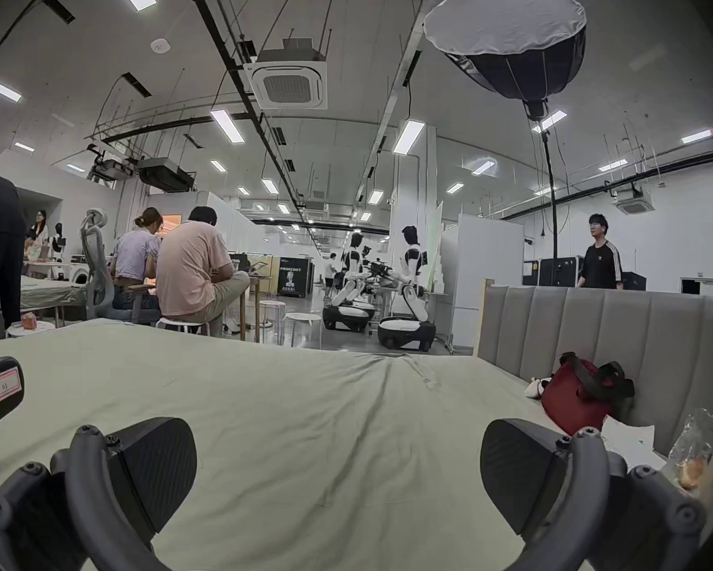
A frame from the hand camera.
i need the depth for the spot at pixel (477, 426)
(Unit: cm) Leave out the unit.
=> 48.9
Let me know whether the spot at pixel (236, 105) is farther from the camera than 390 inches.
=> No
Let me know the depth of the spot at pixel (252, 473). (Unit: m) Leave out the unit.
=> 0.288
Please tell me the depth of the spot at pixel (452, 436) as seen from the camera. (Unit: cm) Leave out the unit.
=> 45.2
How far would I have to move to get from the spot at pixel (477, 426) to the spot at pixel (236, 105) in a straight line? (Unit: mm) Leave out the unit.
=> 6113
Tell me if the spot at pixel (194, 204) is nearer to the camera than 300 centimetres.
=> No
